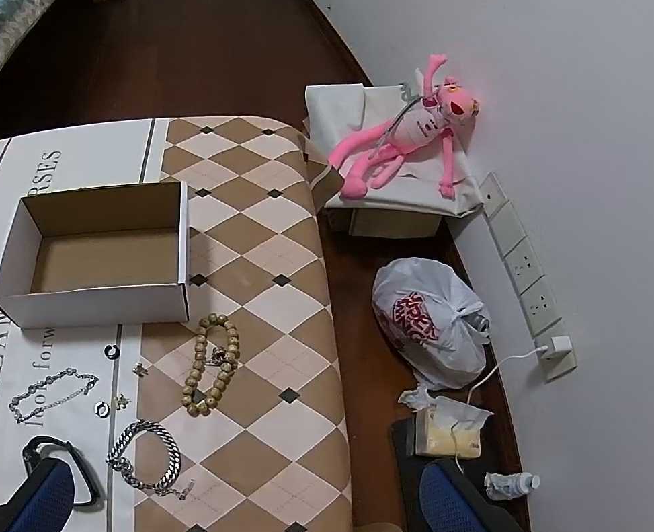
Prompt: Where along the depth axis is point (495, 311), counting from the camera? Reply in plain English.
Response: Point (495, 311) appears at a camera distance of 86.9 centimeters.

Prompt: the depth at point (503, 139)? Reply in plain English.
Response: The photo places point (503, 139) at a depth of 79.5 centimeters.

Prompt: Give an estimate of the distance between point (495, 311) and the watch located at (85, 471). Reply in plain English.
Response: As the crow flies, point (495, 311) to the watch located at (85, 471) is 83.4 centimeters.

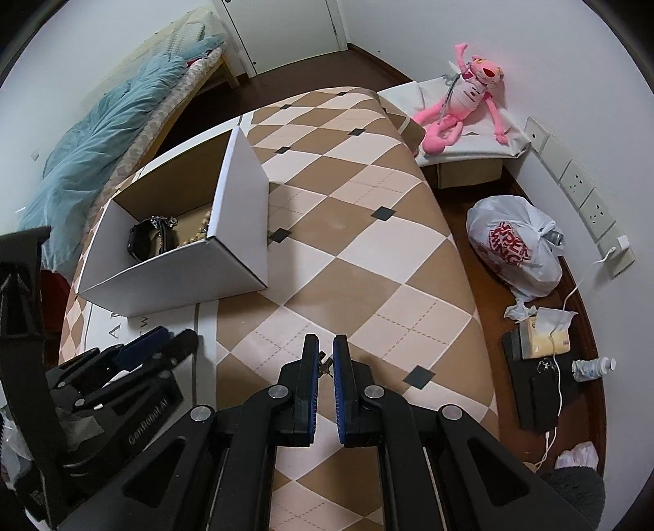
Prompt: Where along the depth axis is point (384, 334), counting from the camera? Reply in plain English.
Response: Point (384, 334) appears at a camera distance of 14.8 centimeters.

Prompt: the depth at point (132, 360)? Reply in plain English.
Response: The photo places point (132, 360) at a depth of 13.3 centimeters.

Prompt: Give an estimate of the distance between point (286, 215) and point (271, 308). Reply in plain English.
Response: As the crow flies, point (286, 215) to point (271, 308) is 8.1 centimeters.

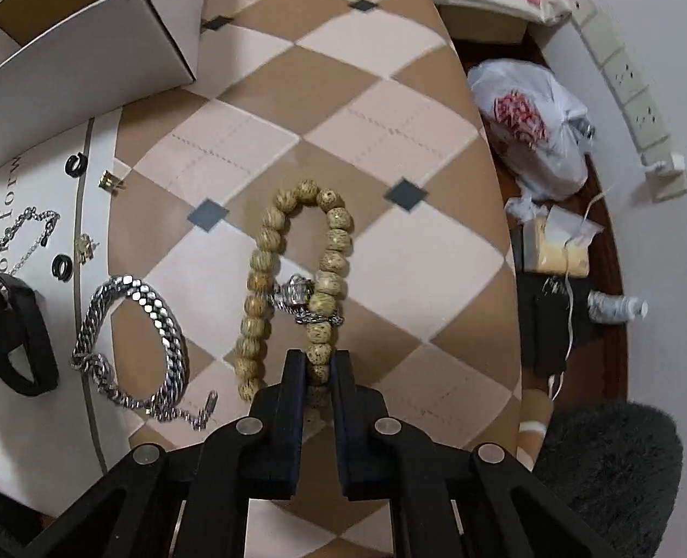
Prompt: Where along the depth axis is point (326, 67), counting from the camera? Reply in plain English.
Response: Point (326, 67) appears at a camera distance of 13.8 centimeters.

Prompt: the depth at the checked table located at (364, 134)? Reply in plain English.
Response: The photo places the checked table located at (364, 134) at a depth of 13.6 centimeters.

Prompt: Give an estimate of the distance between the checked table located at (364, 134) and point (445, 10). Reply in plain English.
Response: As the crow flies, the checked table located at (364, 134) to point (445, 10) is 58.1 centimeters.

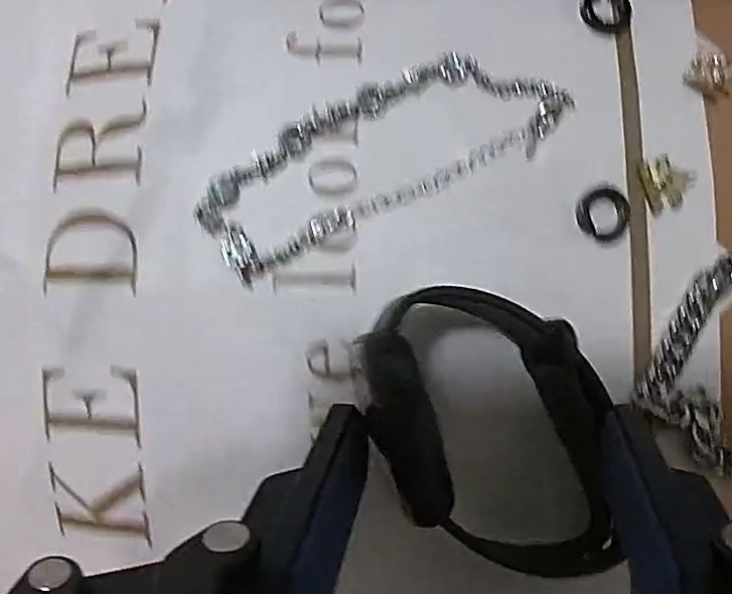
Prompt: Where along the depth axis is the black wristband located at (490, 430), counting from the camera? Reply in plain English.
Response: The black wristband located at (490, 430) appears at a camera distance of 14.0 centimeters.

Prompt: the depth at point (203, 298)? Reply in plain English.
Response: The photo places point (203, 298) at a depth of 14.4 centimeters.

Prompt: Give an estimate of the distance between point (566, 90) and the black wristband located at (490, 430). Reply in plain English.
Response: As the crow flies, point (566, 90) to the black wristband located at (490, 430) is 8.6 centimeters.

